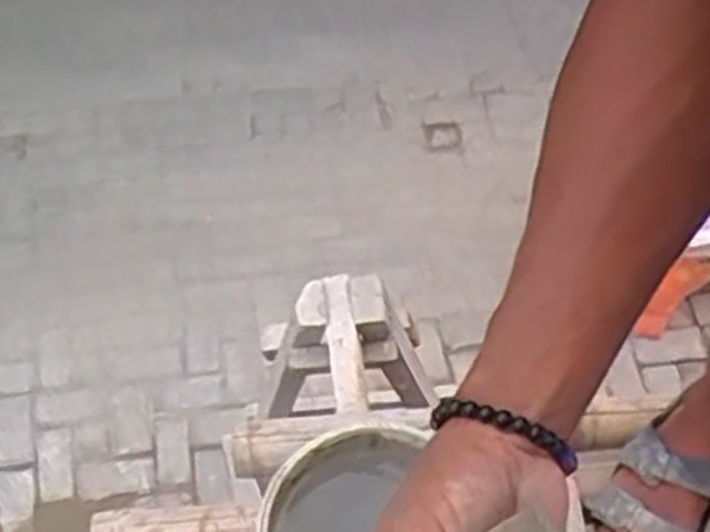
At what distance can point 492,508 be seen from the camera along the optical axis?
37.6 centimetres

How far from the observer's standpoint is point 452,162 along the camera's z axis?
2.721 m

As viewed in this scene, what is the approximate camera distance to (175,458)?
2.257 m

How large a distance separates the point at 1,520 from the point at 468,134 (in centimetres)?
158.4

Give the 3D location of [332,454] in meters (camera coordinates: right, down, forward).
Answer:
(-0.018, 0.153, 0.769)

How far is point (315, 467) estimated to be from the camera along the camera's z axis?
0.771 metres

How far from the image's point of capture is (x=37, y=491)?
2231 mm

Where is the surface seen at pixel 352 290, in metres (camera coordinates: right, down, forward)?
(-0.003, 0.029, 1.077)

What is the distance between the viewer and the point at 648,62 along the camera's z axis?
40.4cm

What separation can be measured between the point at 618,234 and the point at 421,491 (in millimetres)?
134

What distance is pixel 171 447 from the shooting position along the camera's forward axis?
2263 mm

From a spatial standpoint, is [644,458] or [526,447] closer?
[526,447]

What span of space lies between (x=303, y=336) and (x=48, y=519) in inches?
55.30

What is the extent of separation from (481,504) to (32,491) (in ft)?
6.789

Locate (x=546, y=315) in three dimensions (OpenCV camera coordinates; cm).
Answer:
(8.1, 2.2, 41.1)

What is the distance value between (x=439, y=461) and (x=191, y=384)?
204.9 cm

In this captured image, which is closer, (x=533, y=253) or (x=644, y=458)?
(x=533, y=253)

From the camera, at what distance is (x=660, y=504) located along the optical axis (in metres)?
0.861

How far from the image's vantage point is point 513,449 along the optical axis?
0.399 meters

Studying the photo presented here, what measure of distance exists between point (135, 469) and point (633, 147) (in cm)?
202.9
